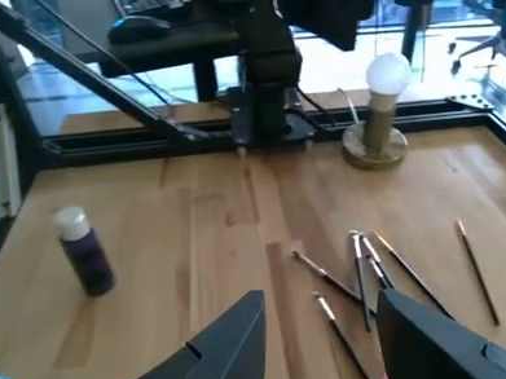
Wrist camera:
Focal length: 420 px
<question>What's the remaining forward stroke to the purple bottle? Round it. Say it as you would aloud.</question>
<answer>Twenty-seven centimetres</answer>
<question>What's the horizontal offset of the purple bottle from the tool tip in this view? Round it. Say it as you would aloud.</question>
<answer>Twenty-one centimetres to the left</answer>
